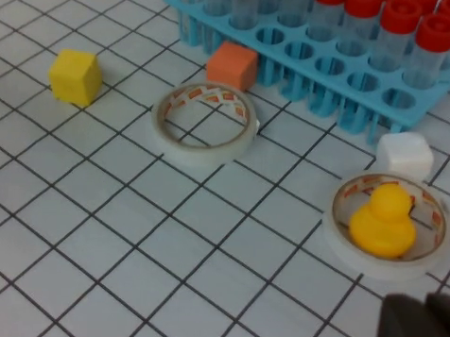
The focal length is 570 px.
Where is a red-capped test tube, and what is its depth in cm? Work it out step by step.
Location: (437, 28)
Edge pixels: (416, 88), (443, 15)
Size in pixels = sqrt((443 - 416)^2 + (88 - 15)^2) = 78 px
Actual size: about 6.0 cm
Depth = focal length * actual size / size in pixels = 570 * 6.0 / 78 = 43.8 cm
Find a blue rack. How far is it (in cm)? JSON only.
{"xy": [338, 84], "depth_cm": 47.3}
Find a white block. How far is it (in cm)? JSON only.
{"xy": [404, 153], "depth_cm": 45.4}
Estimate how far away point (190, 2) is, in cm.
54.6
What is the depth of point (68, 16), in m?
0.606
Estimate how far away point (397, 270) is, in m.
0.401
